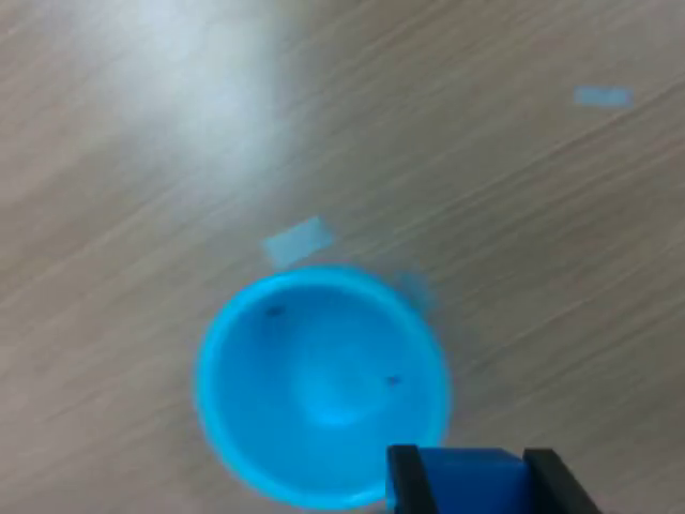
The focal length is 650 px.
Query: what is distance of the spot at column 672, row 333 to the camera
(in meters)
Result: 0.318 meters.
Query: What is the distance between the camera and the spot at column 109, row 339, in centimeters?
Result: 34.3 centimeters from the camera.
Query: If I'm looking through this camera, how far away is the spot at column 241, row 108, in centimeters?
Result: 31.9 centimeters or so.
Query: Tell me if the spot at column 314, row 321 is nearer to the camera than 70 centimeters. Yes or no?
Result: yes
